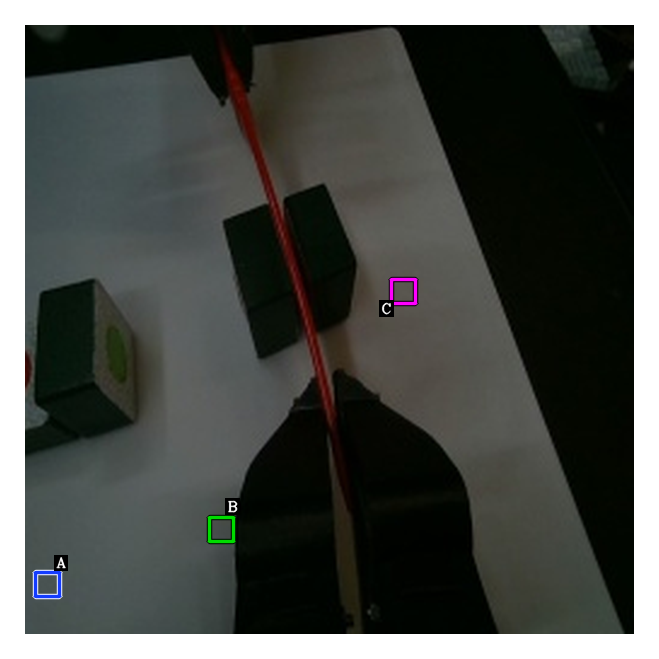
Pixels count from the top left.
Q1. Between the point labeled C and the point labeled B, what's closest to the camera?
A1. point labeled B

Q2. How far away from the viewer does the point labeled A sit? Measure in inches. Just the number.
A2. 5.0

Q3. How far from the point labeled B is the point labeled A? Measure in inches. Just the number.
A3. 2.3

